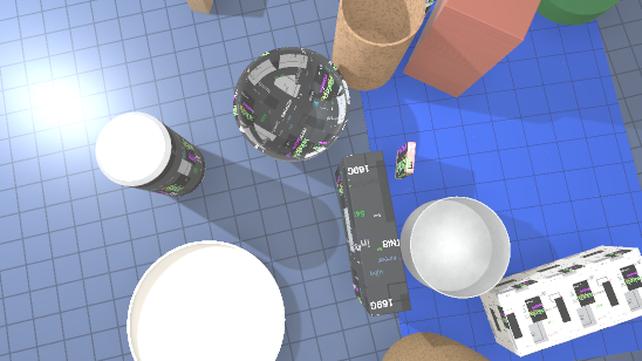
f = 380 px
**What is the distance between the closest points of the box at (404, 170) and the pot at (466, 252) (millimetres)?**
37 mm.

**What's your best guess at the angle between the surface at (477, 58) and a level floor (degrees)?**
90°.

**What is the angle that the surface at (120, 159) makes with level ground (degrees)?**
0°.

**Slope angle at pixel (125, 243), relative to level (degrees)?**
0°.

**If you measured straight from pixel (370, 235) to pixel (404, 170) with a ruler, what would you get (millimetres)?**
103 mm.

